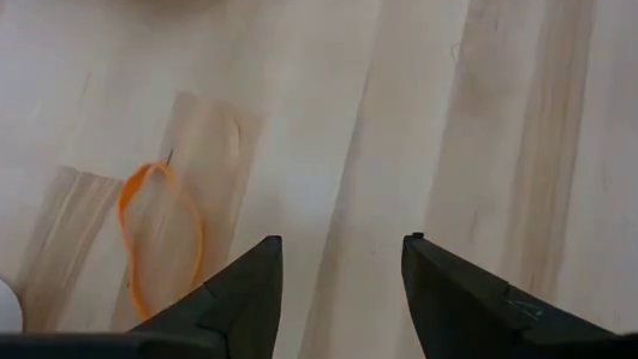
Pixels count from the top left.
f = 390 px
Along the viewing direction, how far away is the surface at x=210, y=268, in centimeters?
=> 18.0 cm, roughly.
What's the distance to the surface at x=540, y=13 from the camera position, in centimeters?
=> Close to 22.0 cm.
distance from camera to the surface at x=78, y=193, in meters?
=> Roughly 0.174 m from the viewpoint.
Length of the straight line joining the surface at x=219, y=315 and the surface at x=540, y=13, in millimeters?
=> Roughly 240 mm.
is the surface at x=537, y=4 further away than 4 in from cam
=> yes
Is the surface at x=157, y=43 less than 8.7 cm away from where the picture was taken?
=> no
